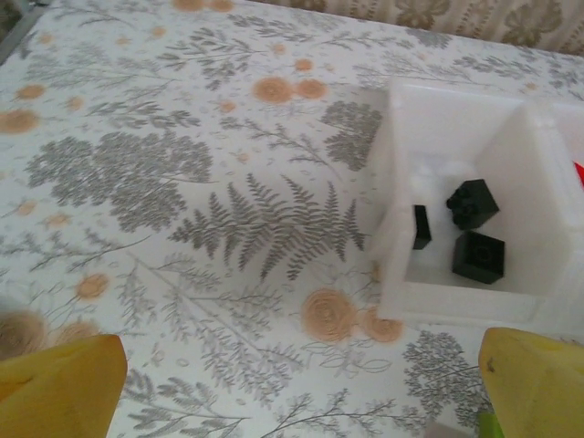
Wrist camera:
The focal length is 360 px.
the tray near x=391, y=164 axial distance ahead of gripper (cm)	18.2
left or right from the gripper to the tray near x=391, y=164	right
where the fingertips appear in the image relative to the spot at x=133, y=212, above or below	below
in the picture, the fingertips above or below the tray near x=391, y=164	below
